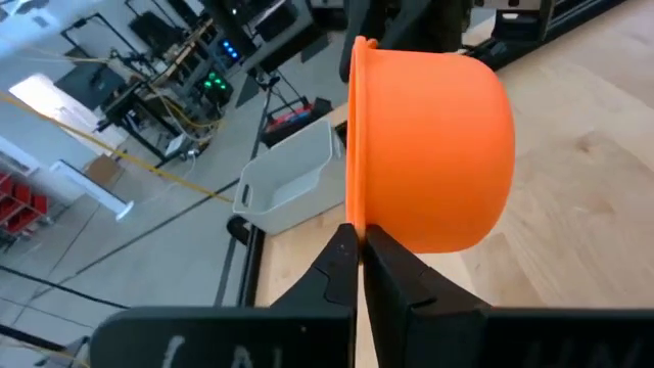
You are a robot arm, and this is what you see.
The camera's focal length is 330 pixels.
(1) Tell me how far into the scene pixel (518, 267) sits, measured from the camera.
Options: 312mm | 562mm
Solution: 312mm
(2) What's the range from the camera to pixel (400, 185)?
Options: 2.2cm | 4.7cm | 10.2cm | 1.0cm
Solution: 10.2cm
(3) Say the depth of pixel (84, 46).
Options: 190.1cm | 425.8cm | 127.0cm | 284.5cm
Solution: 425.8cm
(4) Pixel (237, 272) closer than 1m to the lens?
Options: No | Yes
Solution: No
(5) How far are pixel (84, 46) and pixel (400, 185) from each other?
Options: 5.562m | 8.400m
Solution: 5.562m
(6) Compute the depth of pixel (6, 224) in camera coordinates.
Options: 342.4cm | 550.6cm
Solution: 550.6cm
